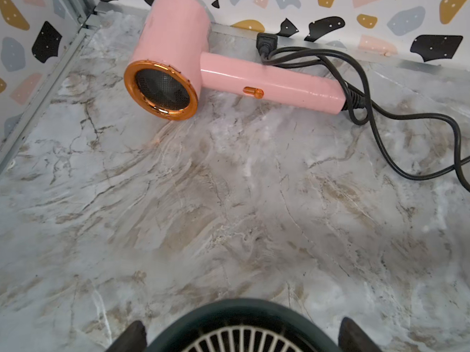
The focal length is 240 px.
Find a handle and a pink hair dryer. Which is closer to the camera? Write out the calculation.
Handle: pixel (233, 75), depth ≈ 25.8 cm
Pink hair dryer: pixel (174, 67), depth ≈ 22.4 cm
Comparison: 22.4 < 25.8
Answer: pink hair dryer
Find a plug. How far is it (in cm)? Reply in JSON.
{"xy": [267, 44], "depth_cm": 30.1}
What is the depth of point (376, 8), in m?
0.306
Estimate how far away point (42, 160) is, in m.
0.266
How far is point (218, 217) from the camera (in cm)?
24.3
